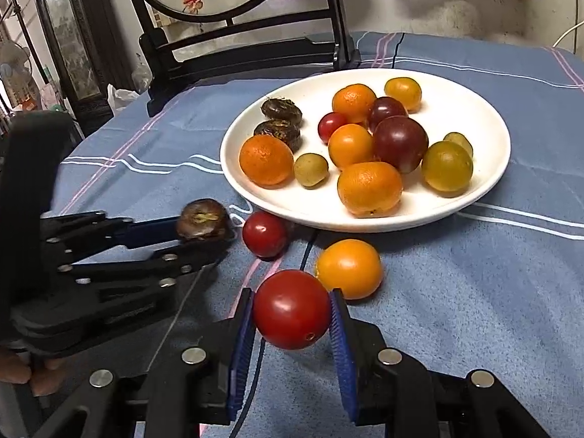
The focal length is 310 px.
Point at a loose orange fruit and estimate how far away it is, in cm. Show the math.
Location: (349, 268)
Endpoints: (330, 246), (372, 294)
Apparent size = √((372 - 330)² + (294 - 246)²) = 64 px
Real size ≈ 3.6 cm
Depth = focal length × real size / apparent size = 310 × 3.6 / 64 = 17.4 cm
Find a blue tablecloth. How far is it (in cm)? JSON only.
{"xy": [544, 305], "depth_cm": 13.7}
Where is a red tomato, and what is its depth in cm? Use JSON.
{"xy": [292, 308], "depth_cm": 10.7}
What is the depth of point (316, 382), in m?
0.147
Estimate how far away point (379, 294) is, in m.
0.177
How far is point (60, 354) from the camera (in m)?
0.098
